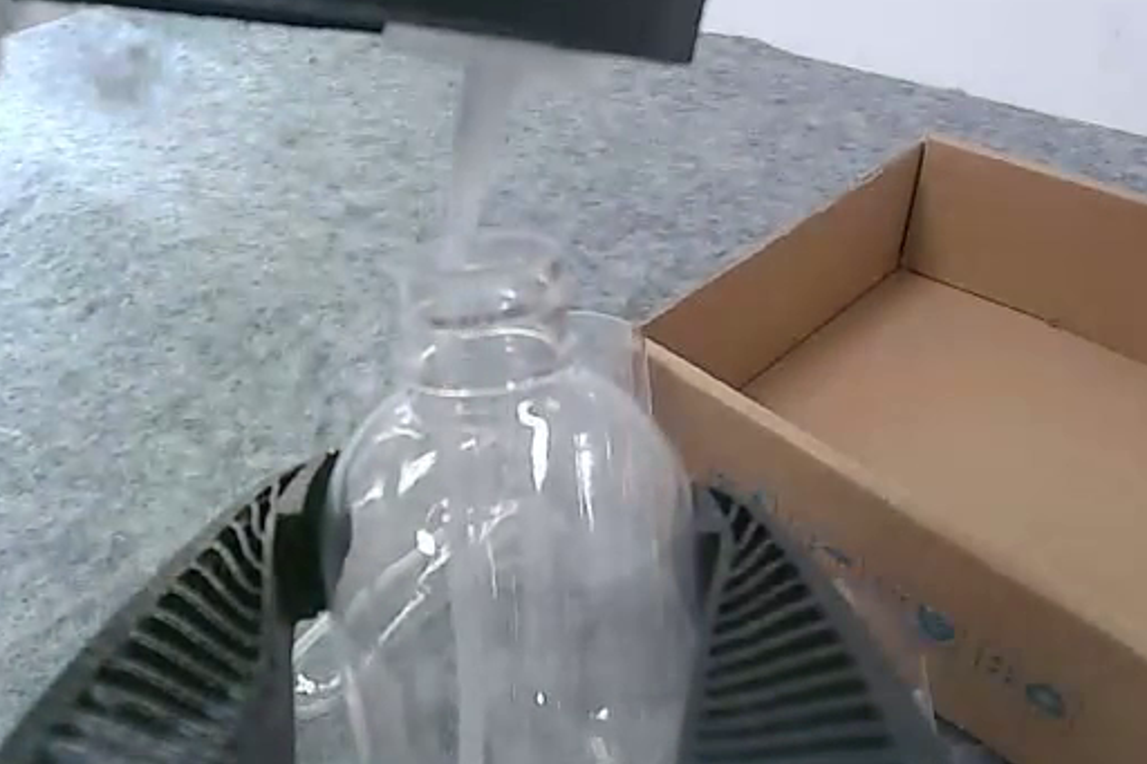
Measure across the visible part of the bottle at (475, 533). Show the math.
Actual size ≈ 4.2 cm
Endpoints: (326, 541), (688, 523)
Apparent size = sqrt((688 - 326)^2 + (541 - 523)^2) = 362 px
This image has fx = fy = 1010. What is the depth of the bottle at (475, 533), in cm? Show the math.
Depth = focal length * actual size / apparent size = 1010 * 4.2 / 362 = 11.7 cm
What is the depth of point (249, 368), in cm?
38.6
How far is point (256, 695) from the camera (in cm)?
9.1
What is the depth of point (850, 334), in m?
0.372
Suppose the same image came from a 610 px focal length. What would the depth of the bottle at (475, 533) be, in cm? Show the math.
Depth = focal length * actual size / apparent size = 610 * 4.2 / 362 = 7.1 cm
